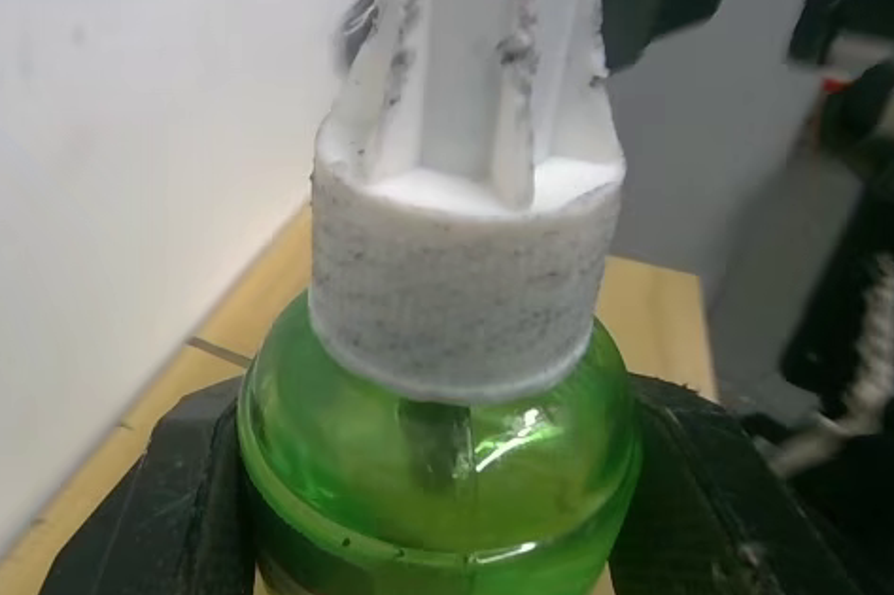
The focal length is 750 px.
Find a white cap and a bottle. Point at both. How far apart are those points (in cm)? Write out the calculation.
White cap: at (469, 167), depth ≈ 5.4 cm
Bottle: at (435, 410), depth ≈ 6.2 cm
Difference across the image ≈ 1.8 cm
Depth difference = 6.2 − 5.4 = 0.8 cm
Distance = √(difference across the image² + depth difference²) = √(1.8² + 0.8²) = 2.0 cm
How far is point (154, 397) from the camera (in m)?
0.363
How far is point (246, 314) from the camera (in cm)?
42.8
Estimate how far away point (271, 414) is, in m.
0.068
